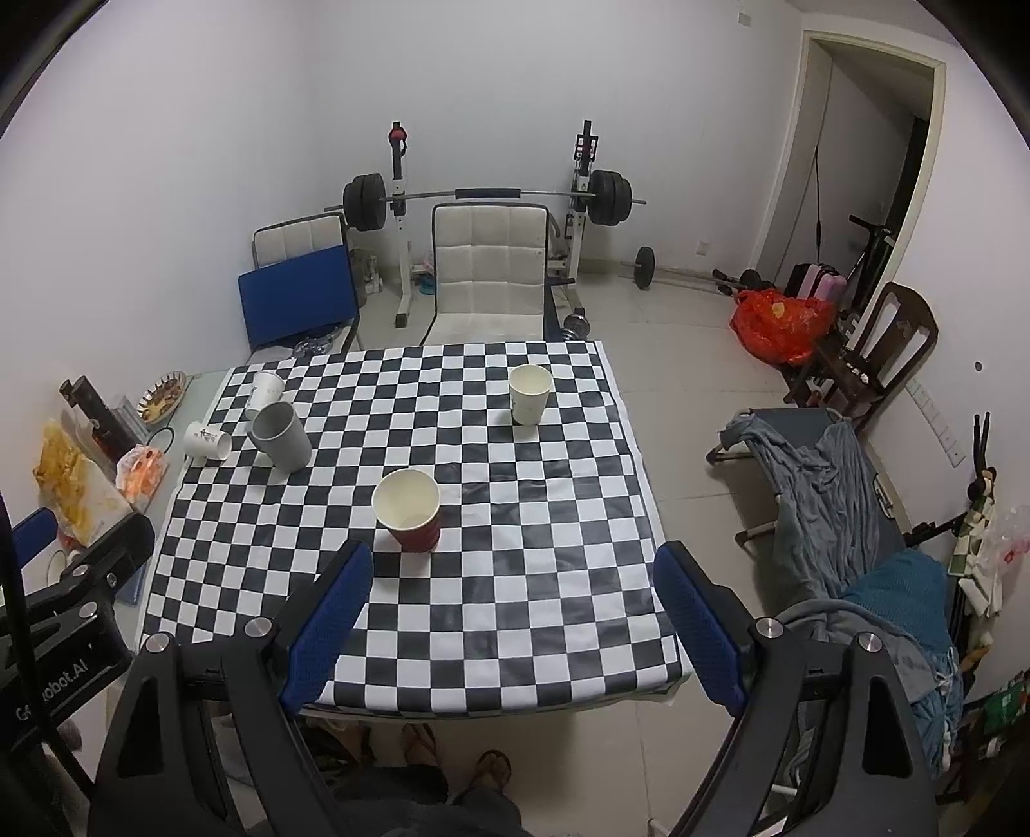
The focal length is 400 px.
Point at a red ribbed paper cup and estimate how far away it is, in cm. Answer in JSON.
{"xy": [405, 498], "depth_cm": 51.3}
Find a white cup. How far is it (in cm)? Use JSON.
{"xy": [531, 385], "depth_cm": 67.9}
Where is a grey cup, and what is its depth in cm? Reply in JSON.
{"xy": [273, 440], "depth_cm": 55.7}
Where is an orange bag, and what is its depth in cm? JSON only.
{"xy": [777, 326], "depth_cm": 184.9}
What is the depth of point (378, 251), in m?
2.317
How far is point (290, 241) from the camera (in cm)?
125.3
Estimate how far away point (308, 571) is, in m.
0.525
